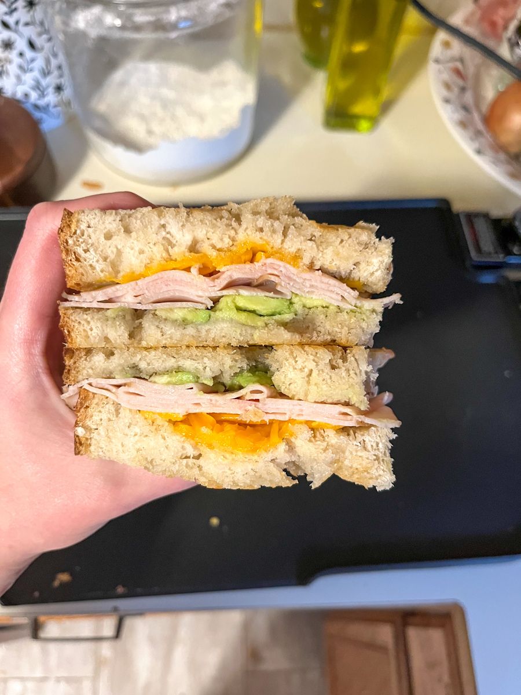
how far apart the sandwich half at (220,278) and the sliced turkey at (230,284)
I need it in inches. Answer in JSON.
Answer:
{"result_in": 0.2}
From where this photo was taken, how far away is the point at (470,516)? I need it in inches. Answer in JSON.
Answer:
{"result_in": 11.4}
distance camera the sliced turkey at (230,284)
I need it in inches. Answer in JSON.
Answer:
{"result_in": 8.7}
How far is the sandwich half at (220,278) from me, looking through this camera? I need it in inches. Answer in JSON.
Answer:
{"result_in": 8.6}
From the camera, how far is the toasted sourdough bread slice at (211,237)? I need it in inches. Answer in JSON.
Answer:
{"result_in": 8.4}
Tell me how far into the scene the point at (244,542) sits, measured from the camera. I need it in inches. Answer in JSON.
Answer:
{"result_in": 11.1}
